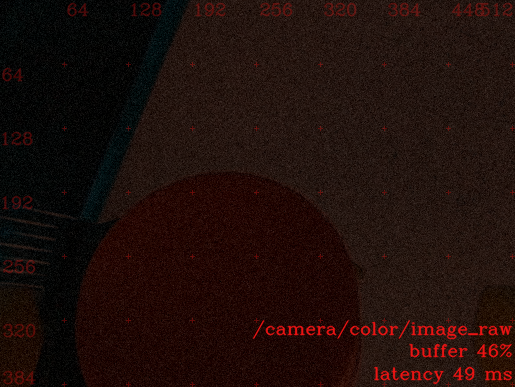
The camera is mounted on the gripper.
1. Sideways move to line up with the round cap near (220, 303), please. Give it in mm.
left 6 millimeters
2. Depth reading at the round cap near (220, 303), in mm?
86 millimeters
